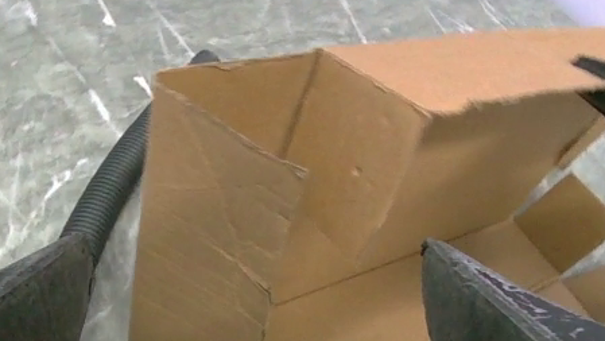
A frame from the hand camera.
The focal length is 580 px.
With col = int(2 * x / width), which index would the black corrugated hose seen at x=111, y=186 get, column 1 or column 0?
Column 0
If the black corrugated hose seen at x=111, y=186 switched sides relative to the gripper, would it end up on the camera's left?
No
